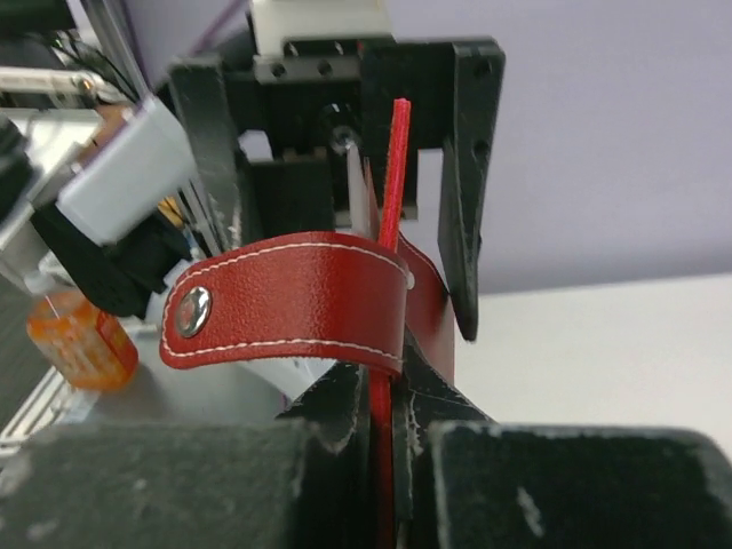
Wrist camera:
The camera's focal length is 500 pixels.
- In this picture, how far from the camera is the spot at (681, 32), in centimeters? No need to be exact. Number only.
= 56
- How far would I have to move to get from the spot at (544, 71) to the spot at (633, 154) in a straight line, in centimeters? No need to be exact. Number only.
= 18
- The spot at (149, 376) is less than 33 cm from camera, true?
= no
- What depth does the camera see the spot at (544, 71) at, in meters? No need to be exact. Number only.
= 0.61
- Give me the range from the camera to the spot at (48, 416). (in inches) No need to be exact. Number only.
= 29
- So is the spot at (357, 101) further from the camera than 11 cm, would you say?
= yes
